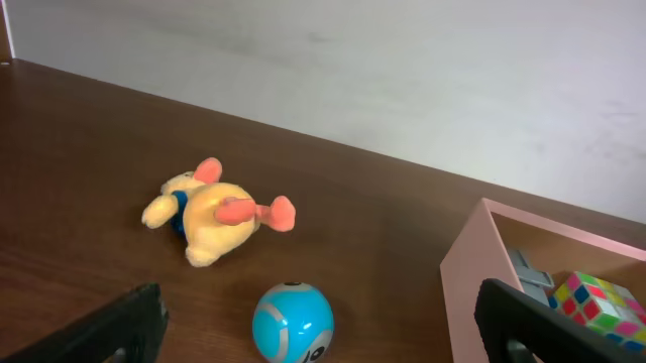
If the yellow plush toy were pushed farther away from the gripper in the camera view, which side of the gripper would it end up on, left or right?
Left.
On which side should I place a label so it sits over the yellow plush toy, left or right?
Left.
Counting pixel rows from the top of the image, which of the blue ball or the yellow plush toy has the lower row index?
The yellow plush toy.
